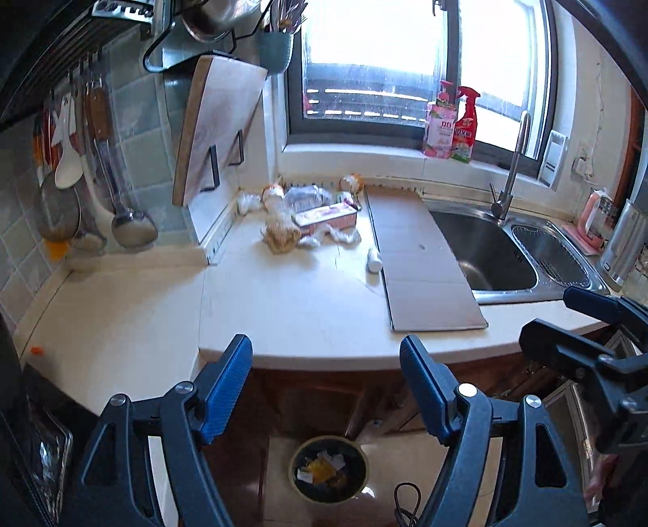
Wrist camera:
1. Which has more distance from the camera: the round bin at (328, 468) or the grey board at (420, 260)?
From the camera's viewpoint, the farther of the grey board at (420, 260) and the round bin at (328, 468) is the round bin.
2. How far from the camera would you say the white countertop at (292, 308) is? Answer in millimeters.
Measured from the camera, the white countertop at (292, 308) is 368 millimeters away.
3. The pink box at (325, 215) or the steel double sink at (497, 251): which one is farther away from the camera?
Of the pink box at (325, 215) and the steel double sink at (497, 251), the one sitting further away is the steel double sink.
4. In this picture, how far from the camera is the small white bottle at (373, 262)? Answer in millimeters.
The camera is separated from the small white bottle at (373, 262) by 422 millimeters.
